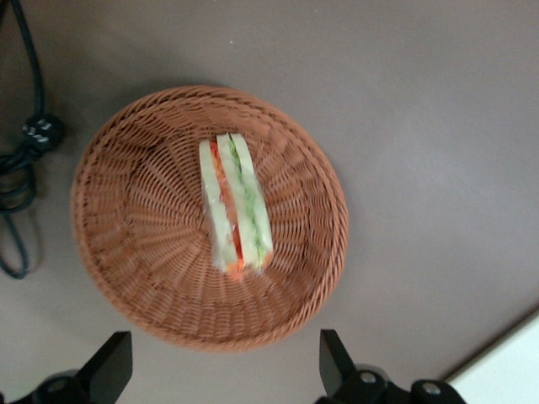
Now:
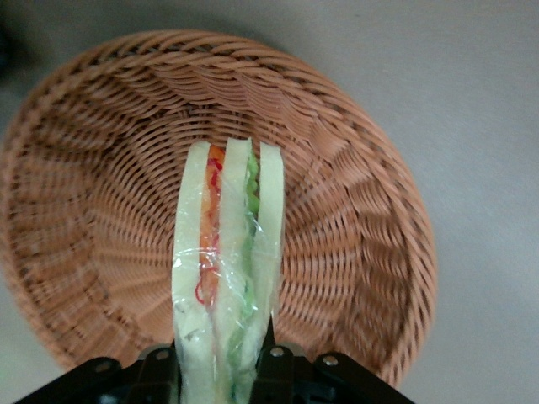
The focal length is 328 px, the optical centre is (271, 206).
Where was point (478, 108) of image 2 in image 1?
[341, 89]
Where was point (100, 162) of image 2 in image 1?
[129, 181]
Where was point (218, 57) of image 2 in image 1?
[190, 98]
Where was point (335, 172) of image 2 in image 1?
[272, 146]
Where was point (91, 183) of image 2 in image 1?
[126, 197]
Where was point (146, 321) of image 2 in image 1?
[181, 284]
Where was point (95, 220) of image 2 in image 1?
[133, 221]
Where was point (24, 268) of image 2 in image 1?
[97, 260]
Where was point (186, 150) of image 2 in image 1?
[182, 157]
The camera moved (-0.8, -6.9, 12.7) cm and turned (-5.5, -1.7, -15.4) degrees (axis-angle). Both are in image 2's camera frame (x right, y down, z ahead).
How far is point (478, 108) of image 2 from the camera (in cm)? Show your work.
In image 1: (341, 89)
Lens distortion: small
With the camera's turn undone = (341, 89) rotated by (5.5, 1.7, 15.4) degrees = (388, 77)
Disparity in x = 388 - 478 = -90 px
Pixels from centre = 388 - 271 = 117 px
Depth = (focal length × move right - pixels from centre × move ahead) / disparity = (328 × (-0.8) - 117 × 12.7) / (-90) = (-262.4 - 1485.9) / (-90) = -1748.3 / (-90) = 19.4 cm
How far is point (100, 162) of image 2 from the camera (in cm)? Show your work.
In image 1: (129, 181)
Lens distortion: small
With the camera's turn undone = (129, 181) rotated by (5.5, 1.7, 15.4) degrees = (154, 114)
Disparity in x = 154 - 100 = 54 px
Pixels from centre = 154 - 271 = -117 px
Depth = (focal length × move right - pixels from centre × move ahead) / disparity = (328 × (-0.8) - (-117) × 12.7) / 54 = (-262.4 - (-1485.9)) / 54 = 1223.5 / 54 = 22.7 cm
